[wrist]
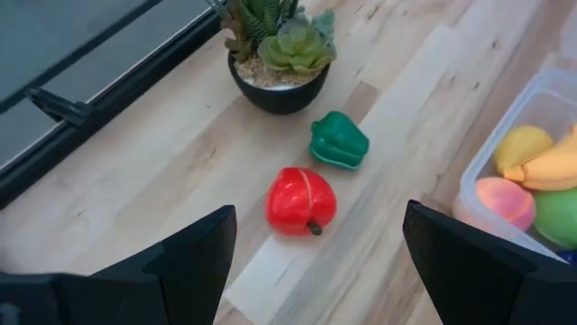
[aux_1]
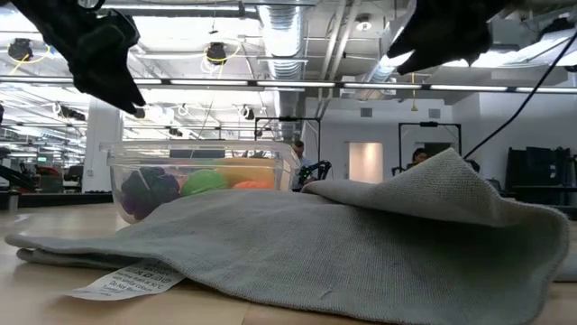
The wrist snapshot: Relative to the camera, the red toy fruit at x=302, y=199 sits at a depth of 9.0 inches.
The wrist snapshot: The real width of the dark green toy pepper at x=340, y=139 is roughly 2.2 inches.
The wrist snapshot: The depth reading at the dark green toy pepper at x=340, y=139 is 10.4 inches.
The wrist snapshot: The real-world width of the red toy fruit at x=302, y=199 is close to 2.2 inches.
